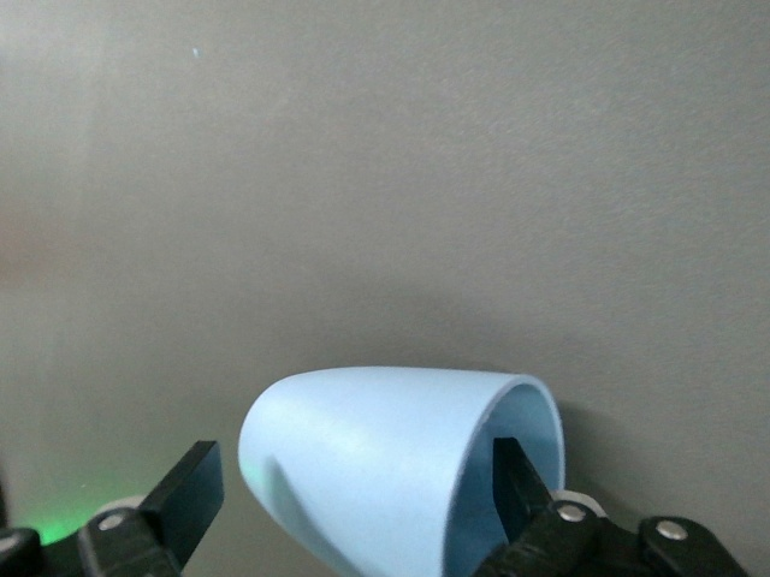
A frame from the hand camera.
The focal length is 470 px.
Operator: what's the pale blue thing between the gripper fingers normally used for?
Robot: holding drinks
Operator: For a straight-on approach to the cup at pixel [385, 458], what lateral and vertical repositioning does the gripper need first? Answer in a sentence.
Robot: Move the gripper 0.4 inches to the right and 0.9 inches up.
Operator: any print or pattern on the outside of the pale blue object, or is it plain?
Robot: plain, no print
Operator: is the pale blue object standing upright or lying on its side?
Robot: lying on its side
